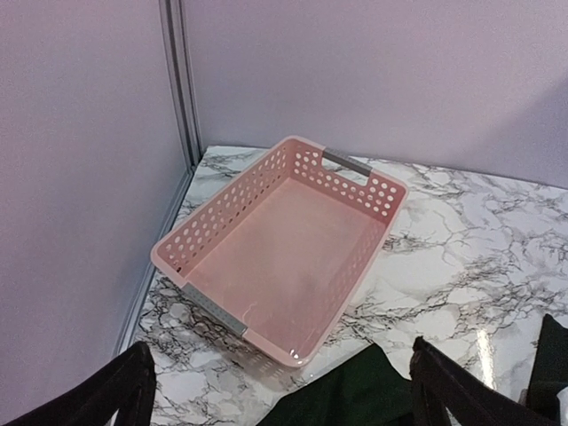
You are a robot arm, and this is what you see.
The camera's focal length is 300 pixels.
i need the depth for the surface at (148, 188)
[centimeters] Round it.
44 centimeters
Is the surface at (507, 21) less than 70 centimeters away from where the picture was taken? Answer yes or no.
Yes
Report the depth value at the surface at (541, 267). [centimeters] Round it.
40 centimeters
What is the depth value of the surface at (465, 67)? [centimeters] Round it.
42 centimeters
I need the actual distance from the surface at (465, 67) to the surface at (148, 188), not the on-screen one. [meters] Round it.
0.57 meters
